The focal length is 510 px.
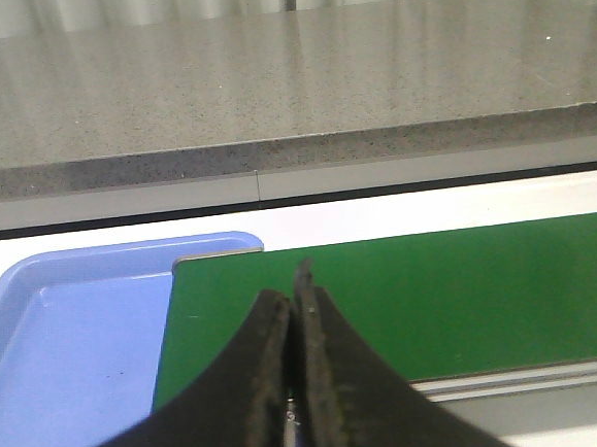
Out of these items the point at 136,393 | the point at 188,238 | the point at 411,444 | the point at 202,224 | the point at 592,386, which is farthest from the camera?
the point at 202,224

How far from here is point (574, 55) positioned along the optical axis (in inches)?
27.87

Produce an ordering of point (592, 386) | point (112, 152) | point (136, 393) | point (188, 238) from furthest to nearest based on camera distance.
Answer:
point (112, 152), point (188, 238), point (136, 393), point (592, 386)

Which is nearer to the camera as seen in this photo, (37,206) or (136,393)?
(136,393)

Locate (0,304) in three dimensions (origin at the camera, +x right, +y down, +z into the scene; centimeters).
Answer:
(-27.2, 7.4, 46.6)

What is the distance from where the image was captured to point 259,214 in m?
0.604

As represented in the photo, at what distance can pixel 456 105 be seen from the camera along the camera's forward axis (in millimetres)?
596

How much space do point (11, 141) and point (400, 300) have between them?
490mm

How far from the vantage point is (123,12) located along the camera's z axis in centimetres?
100.5

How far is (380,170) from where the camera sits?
0.603 m

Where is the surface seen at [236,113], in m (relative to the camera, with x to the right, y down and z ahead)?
(-0.077, -0.136, 0.625)

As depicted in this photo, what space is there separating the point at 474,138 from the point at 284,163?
221mm

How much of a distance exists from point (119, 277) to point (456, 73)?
0.495m

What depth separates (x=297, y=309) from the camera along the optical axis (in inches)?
3.99

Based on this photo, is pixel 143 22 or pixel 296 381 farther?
pixel 143 22

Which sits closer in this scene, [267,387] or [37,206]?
[267,387]

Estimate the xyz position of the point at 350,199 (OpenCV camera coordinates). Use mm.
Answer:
(63, -30, 621)

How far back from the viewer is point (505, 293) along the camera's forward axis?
1.256 ft

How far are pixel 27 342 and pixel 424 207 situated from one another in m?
0.431

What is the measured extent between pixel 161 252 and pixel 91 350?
0.373 ft

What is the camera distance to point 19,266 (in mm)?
502

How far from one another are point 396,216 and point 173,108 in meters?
0.314

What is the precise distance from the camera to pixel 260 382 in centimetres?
7.4
